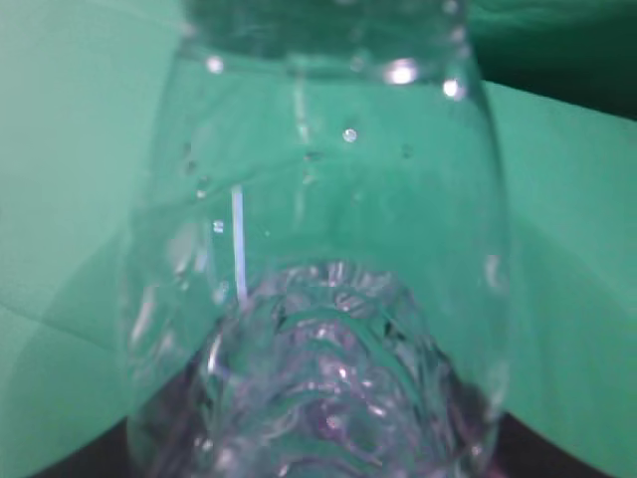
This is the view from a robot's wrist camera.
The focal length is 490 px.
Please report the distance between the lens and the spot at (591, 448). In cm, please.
26.7 cm
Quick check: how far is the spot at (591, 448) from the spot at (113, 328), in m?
0.286 m
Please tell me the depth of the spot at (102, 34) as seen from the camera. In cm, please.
49.0 cm
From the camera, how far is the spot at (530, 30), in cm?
42.8 cm
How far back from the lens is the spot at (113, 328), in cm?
30.9 cm
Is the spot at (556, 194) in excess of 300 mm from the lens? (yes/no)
yes
